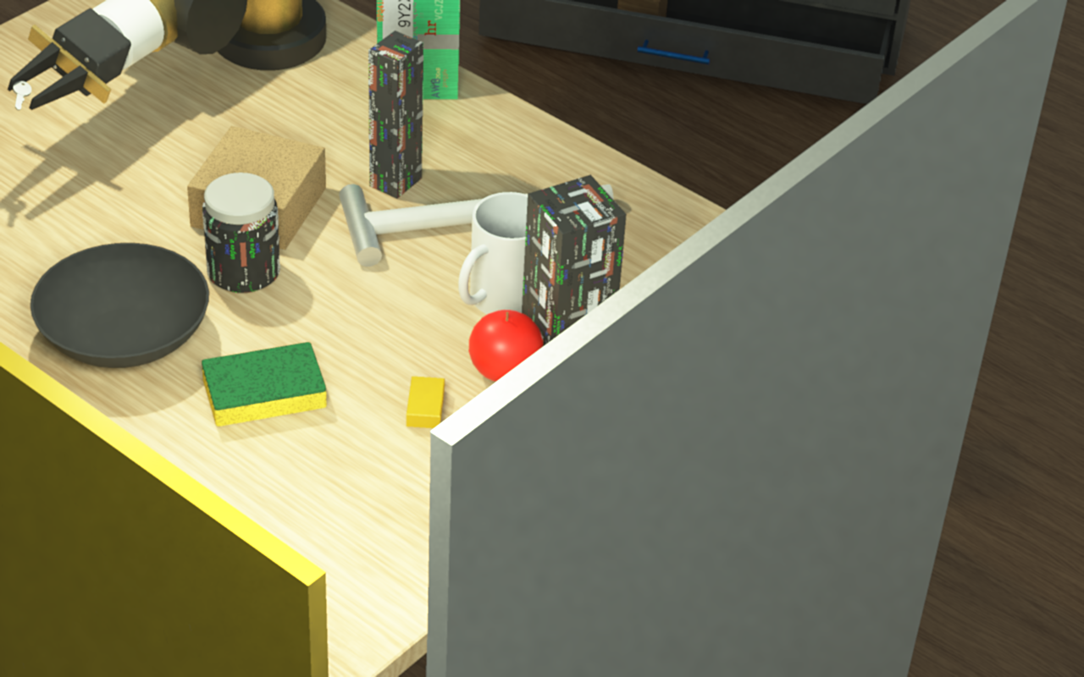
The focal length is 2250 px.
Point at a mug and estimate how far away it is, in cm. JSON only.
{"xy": [496, 254], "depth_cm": 227.6}
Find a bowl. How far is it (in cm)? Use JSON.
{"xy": [119, 304], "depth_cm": 231.4}
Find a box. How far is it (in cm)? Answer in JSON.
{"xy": [571, 253], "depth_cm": 217.3}
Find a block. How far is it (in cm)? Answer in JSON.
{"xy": [425, 402], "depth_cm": 220.6}
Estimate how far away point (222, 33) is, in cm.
253.4
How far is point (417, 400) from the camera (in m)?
2.207
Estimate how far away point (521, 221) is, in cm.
233.9
